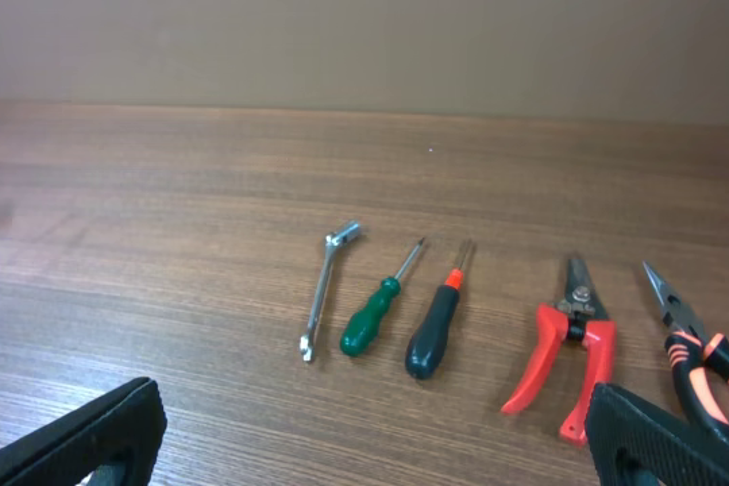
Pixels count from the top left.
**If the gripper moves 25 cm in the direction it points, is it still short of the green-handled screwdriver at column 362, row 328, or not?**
no

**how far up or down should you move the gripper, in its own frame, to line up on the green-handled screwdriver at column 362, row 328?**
down by 10.4 cm

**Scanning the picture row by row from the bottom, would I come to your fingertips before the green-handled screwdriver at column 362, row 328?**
yes

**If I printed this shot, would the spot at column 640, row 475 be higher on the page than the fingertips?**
no

